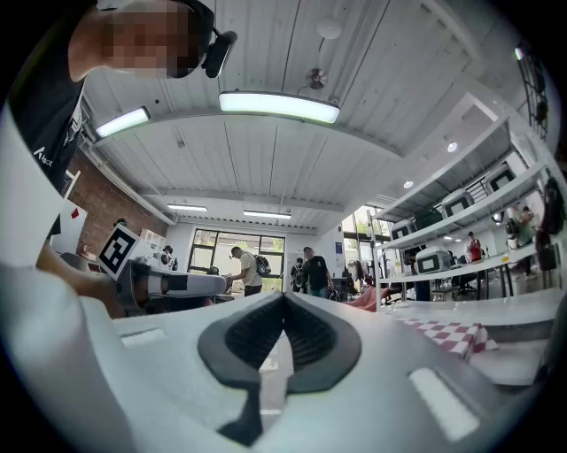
Q1. Find the depth of the spot at [344, 264].
A1. 5.0 metres

Q2. What's the z-distance of the spot at [244, 108] from the camera?
A2. 1.1 metres

Q3. How much farther from the camera is the spot at [272, 180] than the spot at [194, 145]?
A3. 0.9 metres

Q4. If I'm looking through this camera, how far away is the spot at [185, 170]?
A4. 2.3 metres

Q5. What's the camera's distance to the spot at [328, 230]?
A5. 4.5 metres

Q6. Give the depth of the spot at [243, 157] relative to the camera.
A6. 2.1 metres

